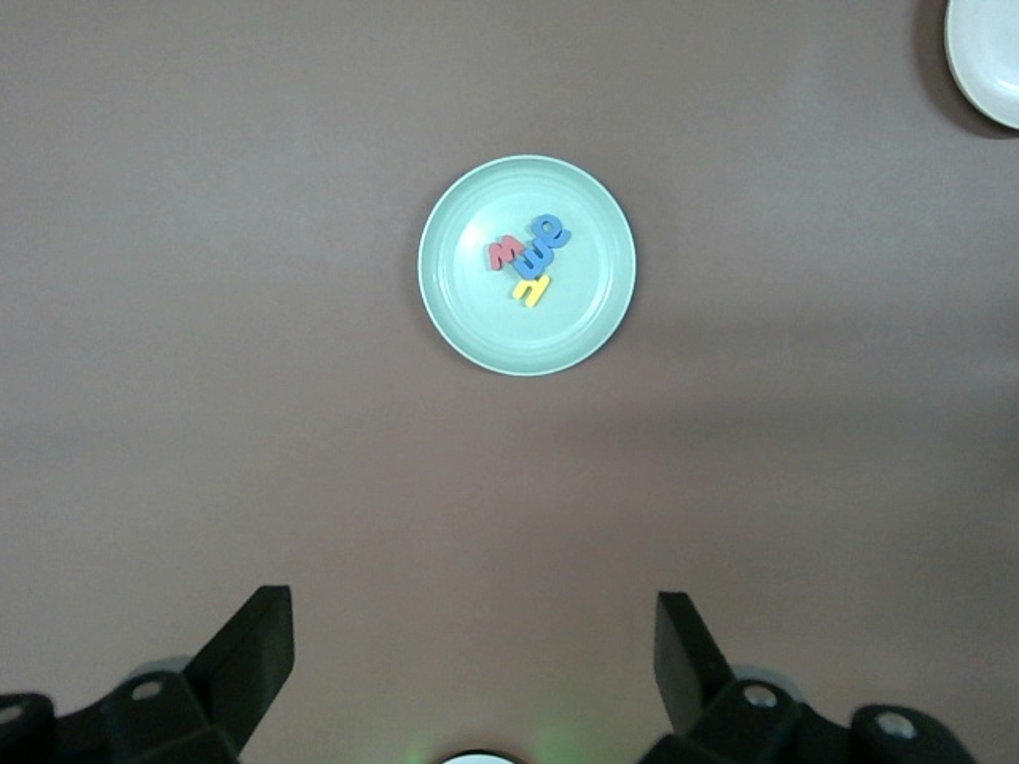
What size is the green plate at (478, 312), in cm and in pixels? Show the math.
Actual span ≈ 20.0 cm
Edges: (527, 156), (527, 376)
Span in the image = 376 − 156 = 220 px
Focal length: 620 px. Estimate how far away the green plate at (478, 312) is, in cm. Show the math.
Distance from the camera = focal length × actual span / span in the image = 620 × 20.0 / 220 = 56.4 cm
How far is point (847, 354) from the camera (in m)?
0.614
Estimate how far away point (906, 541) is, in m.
0.659
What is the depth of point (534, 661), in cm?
68.1
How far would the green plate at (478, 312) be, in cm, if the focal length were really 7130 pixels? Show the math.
Distance from the camera = focal length × actual span / span in the image = 7130 × 20.0 / 220 = 648.2 cm
